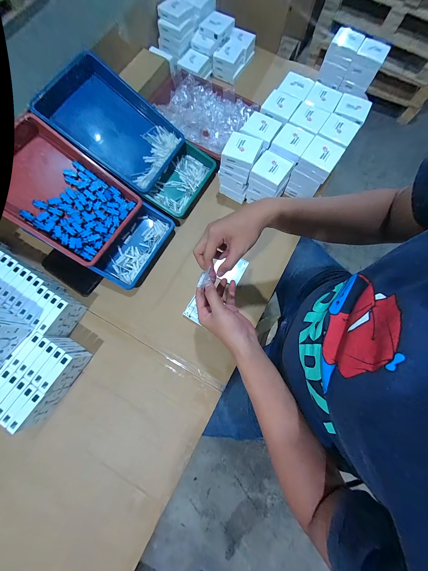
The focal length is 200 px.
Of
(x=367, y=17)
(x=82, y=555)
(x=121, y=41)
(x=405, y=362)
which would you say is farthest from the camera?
(x=367, y=17)

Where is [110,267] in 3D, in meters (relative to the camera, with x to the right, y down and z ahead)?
(-0.290, -0.051, 0.563)

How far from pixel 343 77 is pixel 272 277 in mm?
721

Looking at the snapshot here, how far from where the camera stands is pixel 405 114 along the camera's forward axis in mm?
1682

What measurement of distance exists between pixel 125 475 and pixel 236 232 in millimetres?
605

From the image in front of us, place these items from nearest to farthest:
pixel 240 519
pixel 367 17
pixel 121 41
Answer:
1. pixel 121 41
2. pixel 240 519
3. pixel 367 17

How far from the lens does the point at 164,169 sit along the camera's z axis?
63.2 centimetres

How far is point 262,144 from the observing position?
535 mm

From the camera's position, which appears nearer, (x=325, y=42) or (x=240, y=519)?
(x=240, y=519)

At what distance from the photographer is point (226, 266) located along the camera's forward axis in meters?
0.35

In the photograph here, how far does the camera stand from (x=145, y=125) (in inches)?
23.74

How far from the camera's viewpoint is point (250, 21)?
0.85 metres

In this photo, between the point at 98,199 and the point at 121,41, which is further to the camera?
the point at 121,41

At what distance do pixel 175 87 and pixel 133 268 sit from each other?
0.65m

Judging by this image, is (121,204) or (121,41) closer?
(121,204)

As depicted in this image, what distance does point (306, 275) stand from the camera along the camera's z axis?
0.57 meters

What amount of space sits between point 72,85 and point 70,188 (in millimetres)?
271

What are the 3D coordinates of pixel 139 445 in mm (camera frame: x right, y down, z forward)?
(-181, 391, 492)

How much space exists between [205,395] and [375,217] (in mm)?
521

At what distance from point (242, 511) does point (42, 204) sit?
5.128ft

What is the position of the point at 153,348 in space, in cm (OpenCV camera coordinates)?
(-16.1, 16.8, 53.8)

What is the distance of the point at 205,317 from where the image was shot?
37.3cm

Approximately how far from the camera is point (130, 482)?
470 millimetres
